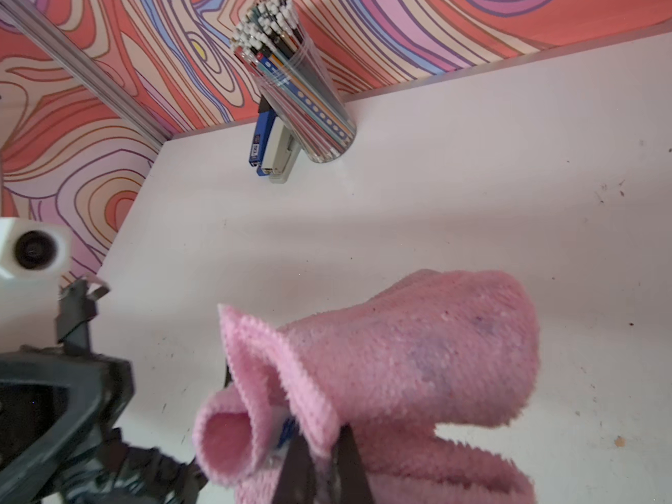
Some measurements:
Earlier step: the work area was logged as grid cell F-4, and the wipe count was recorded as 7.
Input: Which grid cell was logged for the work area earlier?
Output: F-4
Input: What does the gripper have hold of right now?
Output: A pink fuzzy cloth
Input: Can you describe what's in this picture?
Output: A robot gripper holds a pink fuzzy cloth over a white table, with a clear cup of pencils and two staplers near a colourful swirl-patterned backdrop.
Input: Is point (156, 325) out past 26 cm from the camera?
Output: Yes
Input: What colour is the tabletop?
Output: White
